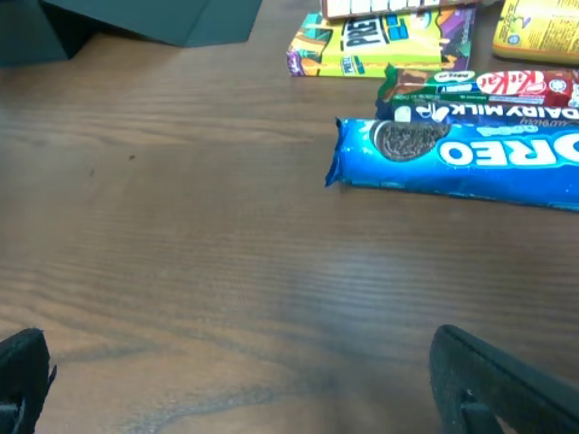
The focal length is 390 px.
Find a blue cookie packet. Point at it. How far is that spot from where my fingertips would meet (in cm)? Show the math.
Where the fingertips would meet: pixel (232, 358), depth ≈ 9.5 cm
Blue cookie packet: pixel (530, 164), depth ≈ 21.4 cm
Ahead = object depth − fingertip depth = 21.4 − 9.5 = 11.9 cm
Right of the fingertips ≈ 16.4 cm
Down from the fingertips ≈ -6.3 cm
Total distance = √(ahead² + right² + down²) = √(11.9² + 16.4² + (-6.3)²) = 21.2 cm
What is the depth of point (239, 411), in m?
0.200
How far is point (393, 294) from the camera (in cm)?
22.0
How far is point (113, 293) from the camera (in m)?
0.263
